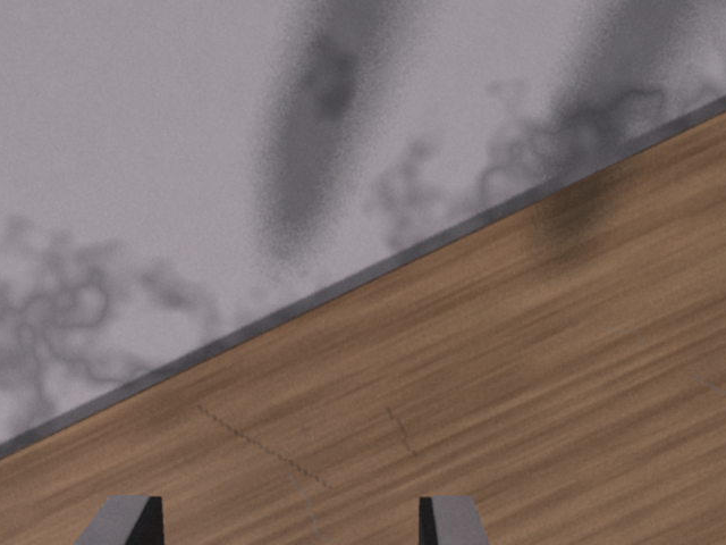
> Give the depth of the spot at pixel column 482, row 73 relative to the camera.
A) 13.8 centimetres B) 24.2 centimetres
A) 13.8 centimetres
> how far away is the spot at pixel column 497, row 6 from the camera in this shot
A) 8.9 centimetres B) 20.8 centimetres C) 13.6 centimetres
C) 13.6 centimetres
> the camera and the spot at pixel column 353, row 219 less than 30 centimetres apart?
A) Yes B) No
A) Yes
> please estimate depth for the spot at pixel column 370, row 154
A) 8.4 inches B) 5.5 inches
B) 5.5 inches
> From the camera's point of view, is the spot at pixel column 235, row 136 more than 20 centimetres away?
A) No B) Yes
A) No
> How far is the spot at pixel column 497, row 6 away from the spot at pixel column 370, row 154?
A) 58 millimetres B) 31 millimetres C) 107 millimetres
B) 31 millimetres
